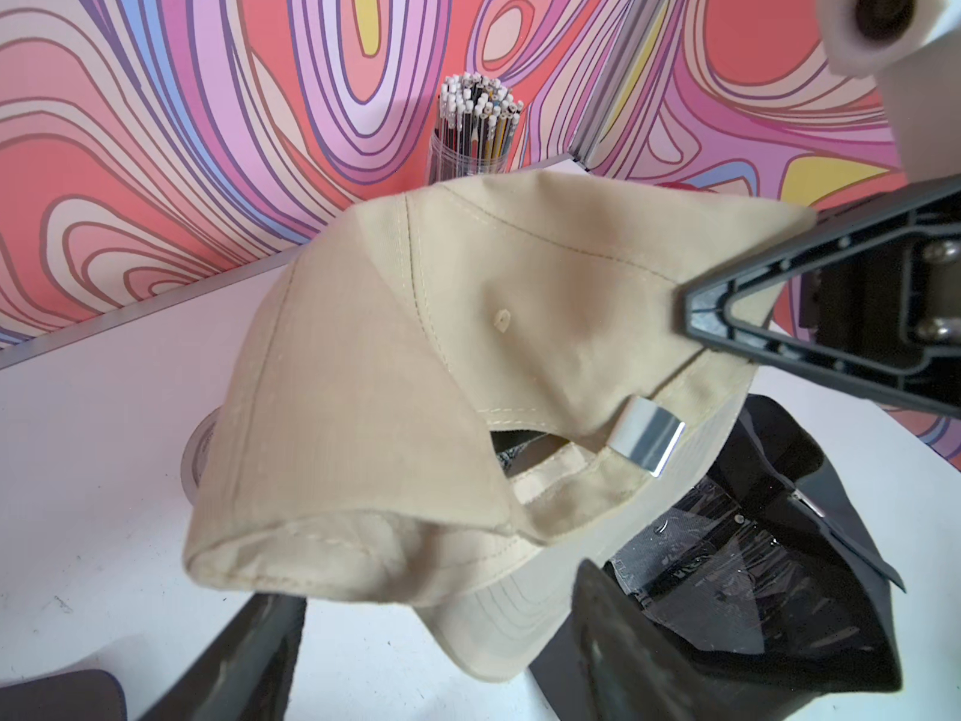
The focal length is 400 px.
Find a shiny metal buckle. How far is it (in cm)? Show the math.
Location: (644, 444)
Endpoints: (630, 460), (662, 408)
Span in pixels = √((662 - 630)² + (460 - 408)²) = 61 px
Real span ≈ 2.1 cm
Distance = focal length × real span / span in pixels = 400 × 2.1 / 61 = 13.8 cm
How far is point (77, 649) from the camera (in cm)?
26.8
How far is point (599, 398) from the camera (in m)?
0.151
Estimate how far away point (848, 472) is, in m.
0.451
